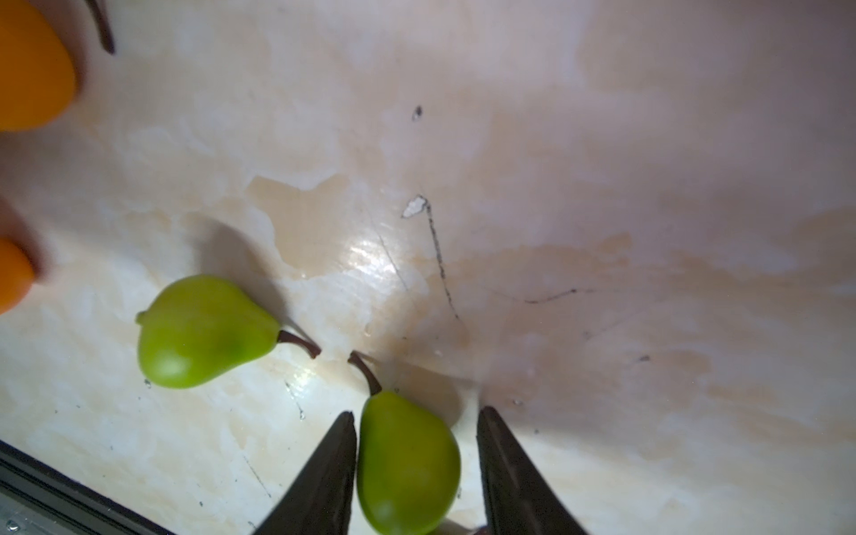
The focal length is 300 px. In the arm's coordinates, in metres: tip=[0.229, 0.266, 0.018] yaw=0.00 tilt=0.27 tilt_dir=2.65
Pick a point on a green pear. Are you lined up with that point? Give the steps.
Green pear: pixel (206, 331)
Going straight down, the gripper lands at: (413, 425)
Error right in the image ≈ -0.054 m
Error up in the image ≈ 0.034 m
Image right, in the arm's axes = (cos(yaw), sin(yaw)) = (cos(0.00), sin(0.00)) = (1.000, 0.000)
Image up, in the arm's axes = (-sin(yaw), cos(yaw)) = (0.000, 1.000)
Move = error right × image right + error up × image up = -0.054 × (1.000, 0.000) + 0.034 × (0.000, 1.000) = (-0.054, 0.034) m
Goal = tip + move = (0.229, 0.266) + (-0.054, 0.034) = (0.175, 0.300) m
Distance to move = √((-0.054)² + 0.034²) = 0.064 m
Lined up (within 0.02 m)? 0.064 ≥ 0.02, so no
